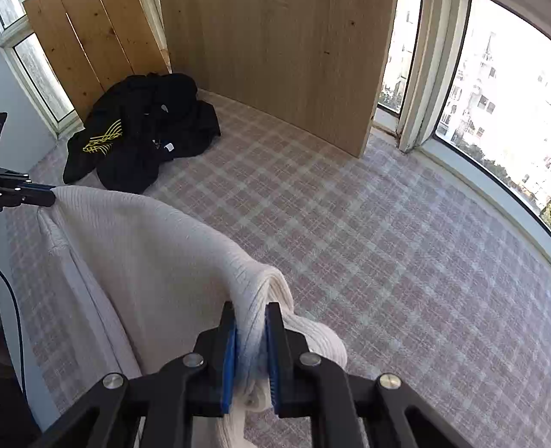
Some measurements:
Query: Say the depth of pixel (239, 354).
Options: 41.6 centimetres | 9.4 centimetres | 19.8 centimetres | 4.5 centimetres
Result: 9.4 centimetres
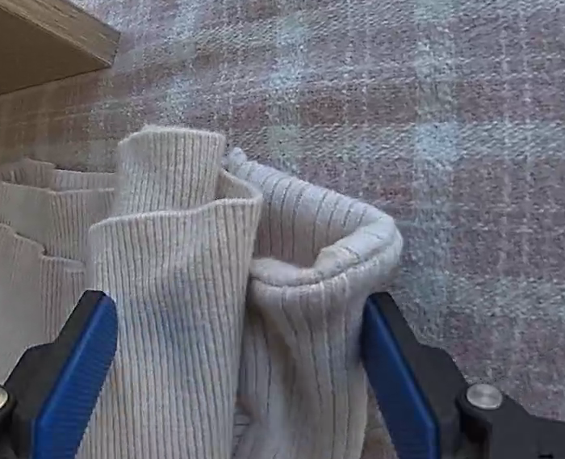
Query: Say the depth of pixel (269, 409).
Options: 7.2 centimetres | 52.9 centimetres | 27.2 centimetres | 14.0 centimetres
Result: 14.0 centimetres
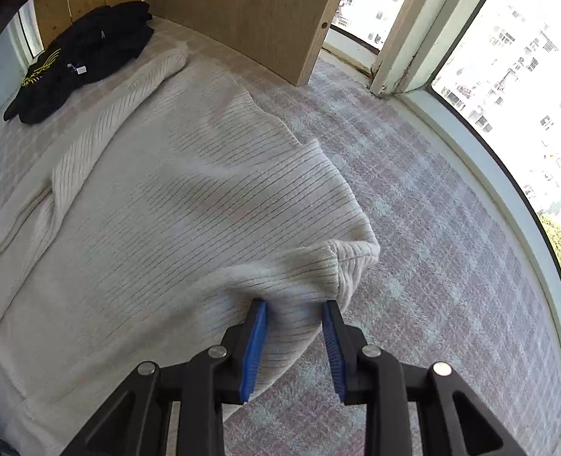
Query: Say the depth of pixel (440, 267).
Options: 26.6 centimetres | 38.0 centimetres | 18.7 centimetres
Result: 18.7 centimetres
